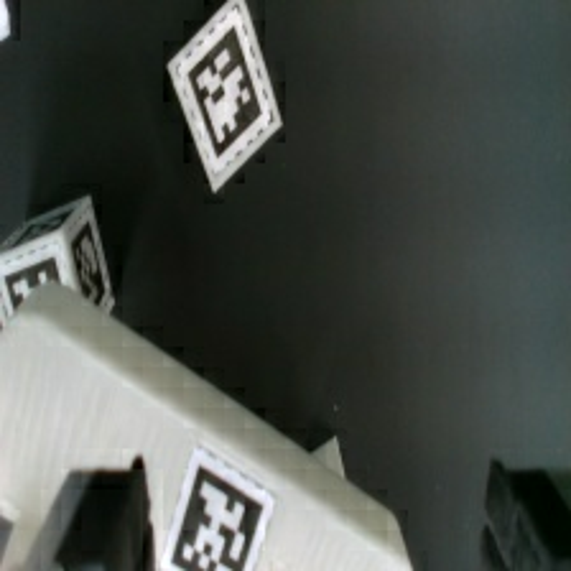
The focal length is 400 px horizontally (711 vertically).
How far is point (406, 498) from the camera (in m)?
0.228
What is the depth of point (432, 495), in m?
0.230
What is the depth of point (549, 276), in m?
0.209
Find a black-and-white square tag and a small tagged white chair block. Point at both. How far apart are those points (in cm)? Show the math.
Black-and-white square tag: pixel (220, 518), depth ≈ 11.2 cm
Small tagged white chair block: pixel (80, 388), depth ≈ 10.1 cm
Difference in the image plane ≈ 4.0 cm
Depth difference = 11.2 − 10.1 = 1.1 cm
Distance = √(difference in the image plane² + depth difference²) = √(4.0² + 1.1²) = 4.1 cm
